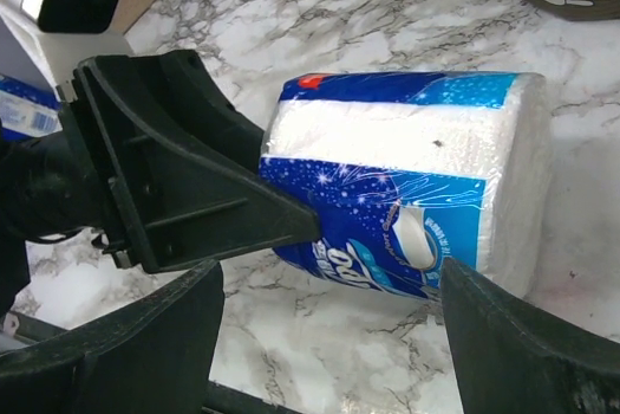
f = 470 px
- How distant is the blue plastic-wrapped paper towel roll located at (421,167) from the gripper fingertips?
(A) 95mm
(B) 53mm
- (B)
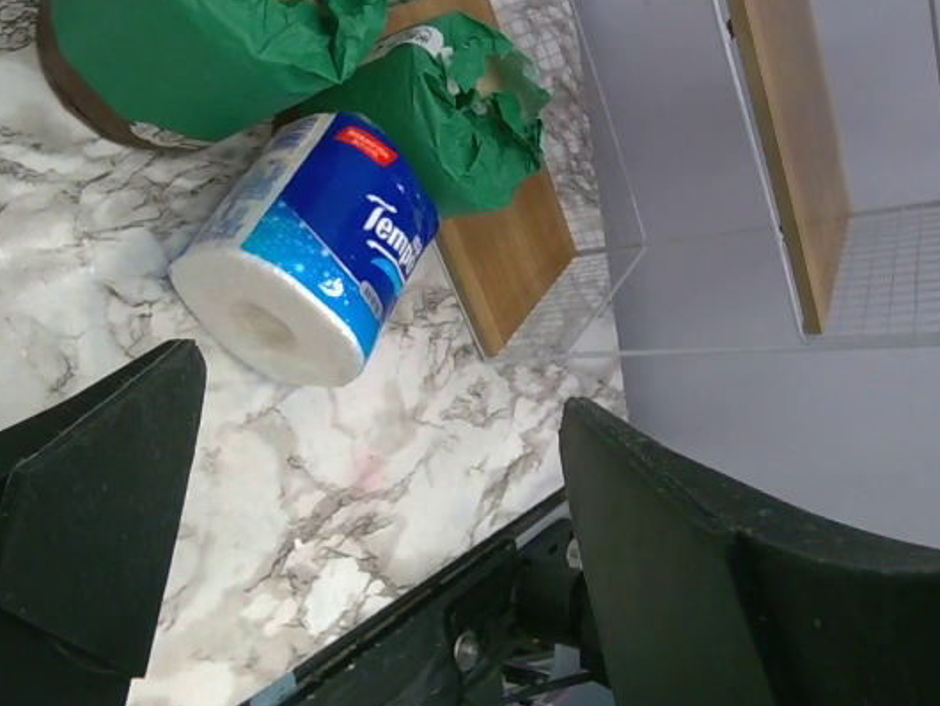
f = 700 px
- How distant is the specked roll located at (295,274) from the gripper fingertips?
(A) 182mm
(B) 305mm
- (A)
